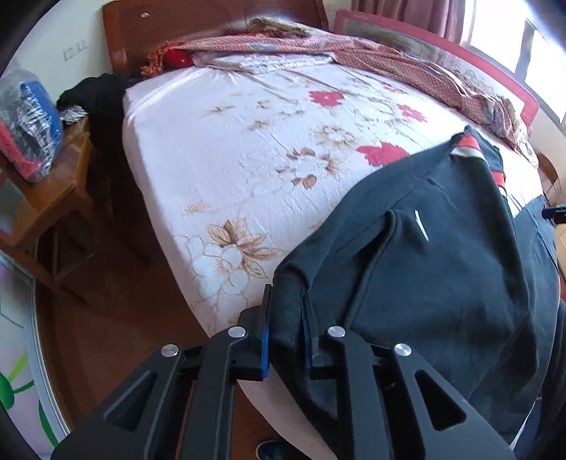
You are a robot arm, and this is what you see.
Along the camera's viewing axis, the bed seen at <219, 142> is 286 millimetres out.
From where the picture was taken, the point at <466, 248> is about 175 millimetres away.
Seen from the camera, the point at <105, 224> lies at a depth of 450 millimetres.
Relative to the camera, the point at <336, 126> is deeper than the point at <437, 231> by 137 millimetres.
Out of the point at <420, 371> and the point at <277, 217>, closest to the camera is the point at <420, 371>.
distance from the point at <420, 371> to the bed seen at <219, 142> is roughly 329 millimetres
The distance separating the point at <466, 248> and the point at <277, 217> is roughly 213 millimetres.
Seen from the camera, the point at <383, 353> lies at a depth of 69 millimetres.
